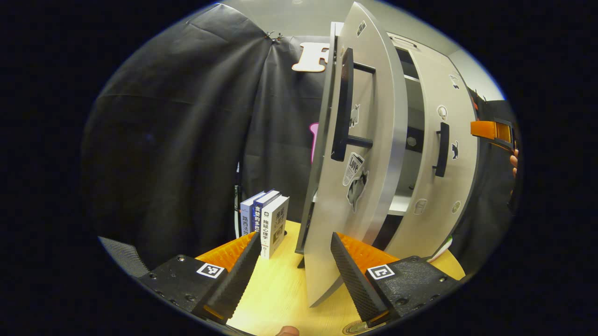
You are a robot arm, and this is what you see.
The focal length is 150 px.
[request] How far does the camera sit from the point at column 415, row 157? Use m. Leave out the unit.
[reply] 0.504
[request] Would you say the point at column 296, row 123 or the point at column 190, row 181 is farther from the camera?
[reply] point at column 296, row 123
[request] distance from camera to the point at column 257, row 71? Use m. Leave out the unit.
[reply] 0.632
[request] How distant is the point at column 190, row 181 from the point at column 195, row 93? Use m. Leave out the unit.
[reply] 0.366
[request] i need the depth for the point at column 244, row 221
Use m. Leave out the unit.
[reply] 0.435
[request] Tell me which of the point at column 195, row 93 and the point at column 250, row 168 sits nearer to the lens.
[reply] point at column 195, row 93
